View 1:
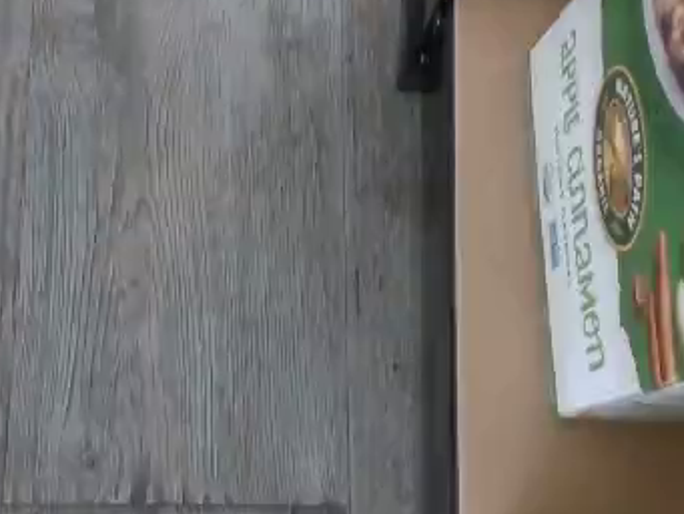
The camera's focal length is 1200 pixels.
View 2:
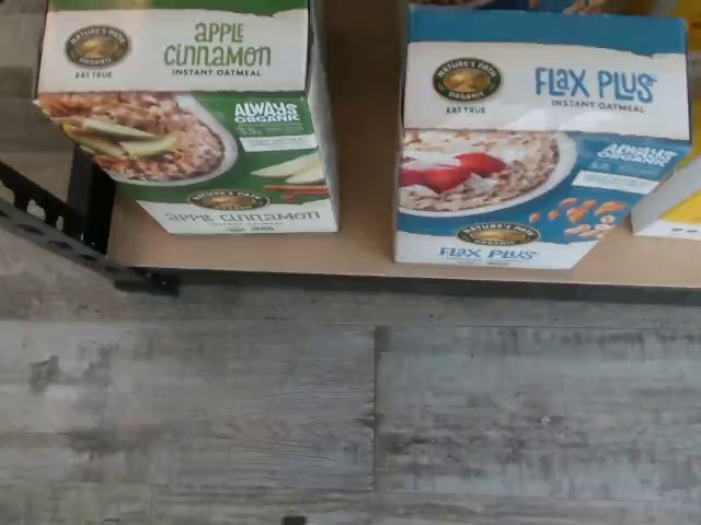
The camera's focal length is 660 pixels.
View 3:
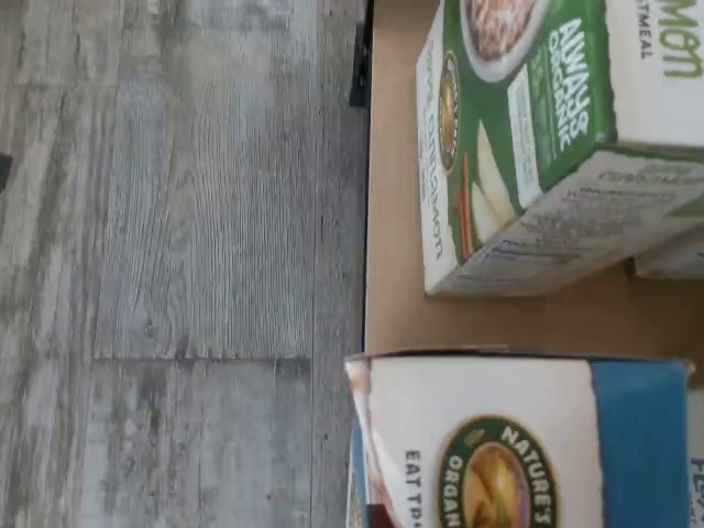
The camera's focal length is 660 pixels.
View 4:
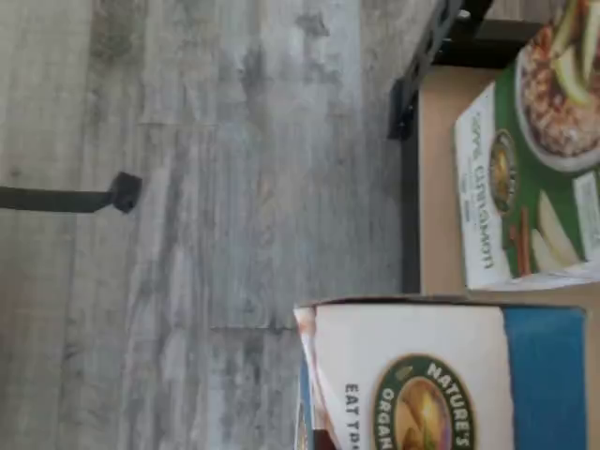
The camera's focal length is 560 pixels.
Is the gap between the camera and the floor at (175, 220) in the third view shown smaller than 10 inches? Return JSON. {"result": false}
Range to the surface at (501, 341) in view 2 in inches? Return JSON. {"result_in": 21.5}
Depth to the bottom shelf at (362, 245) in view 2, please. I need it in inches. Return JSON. {"result_in": 19.2}
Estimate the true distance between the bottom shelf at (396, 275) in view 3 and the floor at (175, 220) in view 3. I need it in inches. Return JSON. {"result_in": 6.4}
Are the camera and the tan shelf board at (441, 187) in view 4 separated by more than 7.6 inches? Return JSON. {"result": true}
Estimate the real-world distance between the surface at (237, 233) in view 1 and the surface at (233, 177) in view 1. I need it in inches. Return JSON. {"result_in": 0.9}
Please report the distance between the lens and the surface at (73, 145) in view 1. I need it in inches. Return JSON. {"result_in": 18.9}
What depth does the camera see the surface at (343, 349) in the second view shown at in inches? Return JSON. {"result_in": 21.7}
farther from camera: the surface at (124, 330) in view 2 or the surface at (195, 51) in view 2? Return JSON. {"result": "surface at (124, 330) in view 2"}
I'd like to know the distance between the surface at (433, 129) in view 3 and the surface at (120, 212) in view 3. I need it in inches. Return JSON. {"result_in": 8.8}
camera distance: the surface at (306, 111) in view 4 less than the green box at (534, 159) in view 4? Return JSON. {"result": false}
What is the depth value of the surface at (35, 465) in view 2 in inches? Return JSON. {"result_in": 21.6}
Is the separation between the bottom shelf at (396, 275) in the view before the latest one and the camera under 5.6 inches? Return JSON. {"result": false}
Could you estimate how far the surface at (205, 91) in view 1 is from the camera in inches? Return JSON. {"result_in": 19.3}
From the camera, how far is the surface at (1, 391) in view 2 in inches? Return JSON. {"result_in": 22.1}
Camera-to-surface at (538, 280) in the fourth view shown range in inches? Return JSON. {"result_in": 13.0}
